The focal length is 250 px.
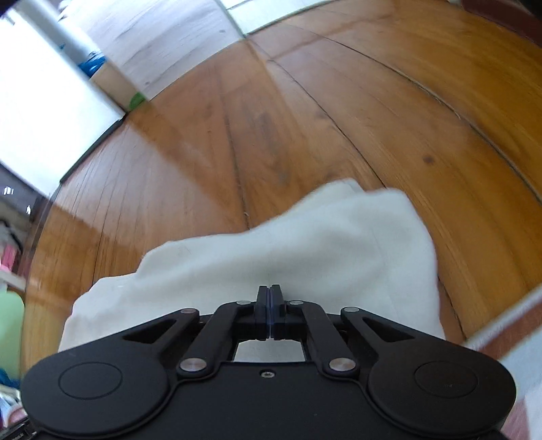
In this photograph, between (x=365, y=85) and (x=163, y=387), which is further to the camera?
(x=365, y=85)

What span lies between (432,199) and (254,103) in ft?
1.10

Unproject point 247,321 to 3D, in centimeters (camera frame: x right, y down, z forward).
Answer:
(-0.7, 3.2, 9.6)

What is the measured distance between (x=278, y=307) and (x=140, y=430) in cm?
7.7

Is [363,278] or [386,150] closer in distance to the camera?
[363,278]

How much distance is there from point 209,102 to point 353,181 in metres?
0.43

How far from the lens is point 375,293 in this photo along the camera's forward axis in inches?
5.51

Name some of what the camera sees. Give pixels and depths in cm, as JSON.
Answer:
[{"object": "garment", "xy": [305, 244], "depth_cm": 16.4}]

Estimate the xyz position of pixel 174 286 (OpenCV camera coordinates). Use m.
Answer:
(-0.072, 0.038, 0.193)

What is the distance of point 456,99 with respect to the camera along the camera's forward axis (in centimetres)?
20.0

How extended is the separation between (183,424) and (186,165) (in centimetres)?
39.6

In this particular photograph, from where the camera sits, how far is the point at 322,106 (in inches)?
11.71

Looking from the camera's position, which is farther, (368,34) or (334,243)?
(368,34)

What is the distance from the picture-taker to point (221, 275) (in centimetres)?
18.0

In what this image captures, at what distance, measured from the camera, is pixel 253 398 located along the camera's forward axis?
0.05 meters

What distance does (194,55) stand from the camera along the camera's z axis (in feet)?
2.42

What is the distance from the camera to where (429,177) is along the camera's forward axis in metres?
0.18

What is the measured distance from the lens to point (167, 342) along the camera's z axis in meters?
0.07
